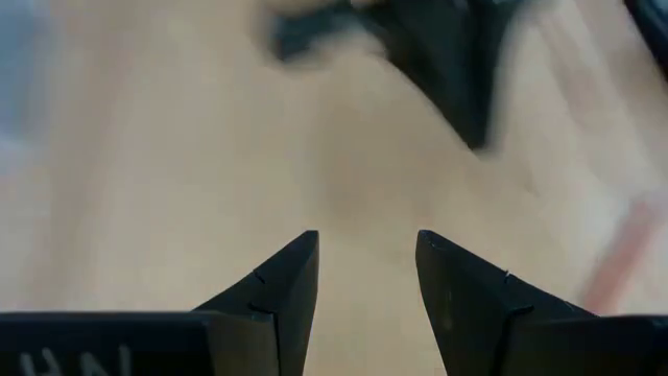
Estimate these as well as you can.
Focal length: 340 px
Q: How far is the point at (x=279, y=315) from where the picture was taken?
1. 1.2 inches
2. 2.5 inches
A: 2. 2.5 inches
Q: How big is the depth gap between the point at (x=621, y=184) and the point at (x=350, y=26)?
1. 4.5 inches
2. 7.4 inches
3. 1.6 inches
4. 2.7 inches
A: 1. 4.5 inches
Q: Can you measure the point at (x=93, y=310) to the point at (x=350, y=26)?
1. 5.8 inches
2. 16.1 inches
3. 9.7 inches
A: 3. 9.7 inches
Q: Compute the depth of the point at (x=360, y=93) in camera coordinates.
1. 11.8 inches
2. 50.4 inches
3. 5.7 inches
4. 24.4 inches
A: 1. 11.8 inches
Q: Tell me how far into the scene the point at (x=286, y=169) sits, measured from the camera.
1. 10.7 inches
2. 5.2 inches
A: 1. 10.7 inches
